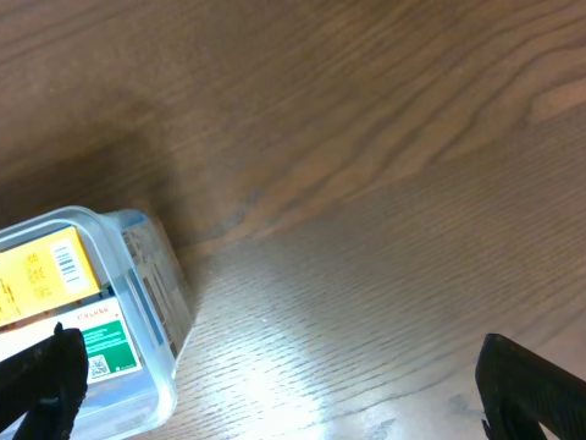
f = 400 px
Is it an upward or downward move in the gripper's image to point at the container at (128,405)? Tell me briefly. Answer: Down, in its own frame.
The gripper must shift which way to line up with the yellow box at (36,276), left or right? Answer in a sentence. Answer: I'm going with left.
To get my fingers lined up with the container, which way and how far do I move sideways? Tell me briefly. Answer: Looks like 3.9 inches to the left.
How much approach distance remains between the fingertips and the container? Tell me briefly. Answer: 4.3 inches.
How far forward until the jaws are level with the yellow box? Tell me briefly. Answer: 4.5 inches forward.
